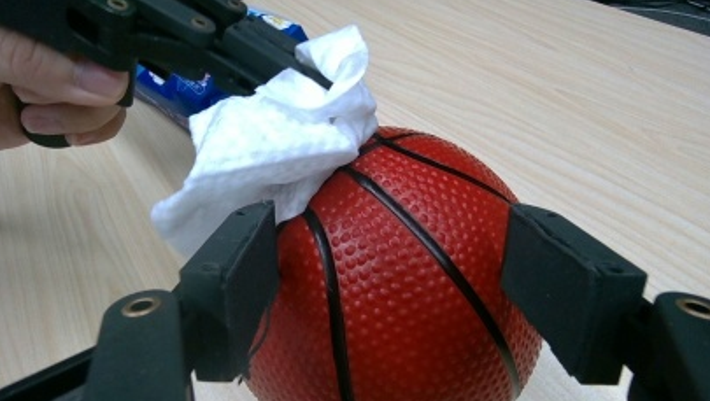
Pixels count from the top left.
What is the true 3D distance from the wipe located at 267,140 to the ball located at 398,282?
About 58 millimetres apart.
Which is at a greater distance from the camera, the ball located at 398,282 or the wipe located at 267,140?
The wipe is further.
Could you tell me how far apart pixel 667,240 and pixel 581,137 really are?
Looks like 96 millimetres.
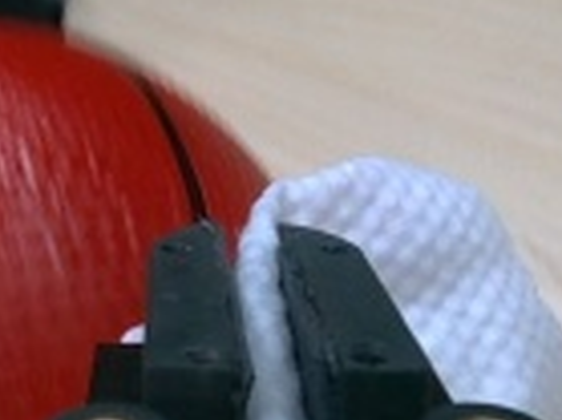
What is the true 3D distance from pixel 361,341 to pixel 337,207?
About 40 millimetres apart.
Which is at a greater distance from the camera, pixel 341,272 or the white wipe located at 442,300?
The white wipe located at 442,300 is further.
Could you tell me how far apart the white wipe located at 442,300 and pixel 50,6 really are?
Looks like 100 millimetres.
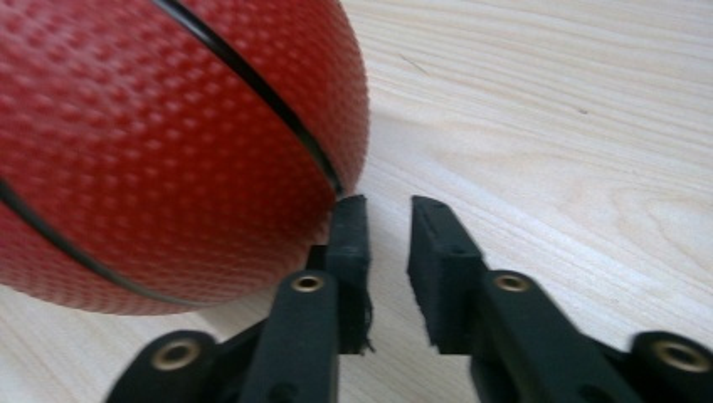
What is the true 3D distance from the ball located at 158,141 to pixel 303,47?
About 35 millimetres apart.
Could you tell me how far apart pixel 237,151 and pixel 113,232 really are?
Looks like 32 millimetres.
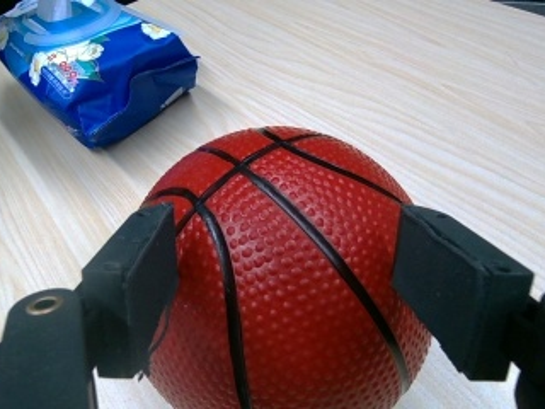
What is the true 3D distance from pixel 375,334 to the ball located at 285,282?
About 26 millimetres apart.
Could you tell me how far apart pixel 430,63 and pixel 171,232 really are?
Looks like 348 millimetres.
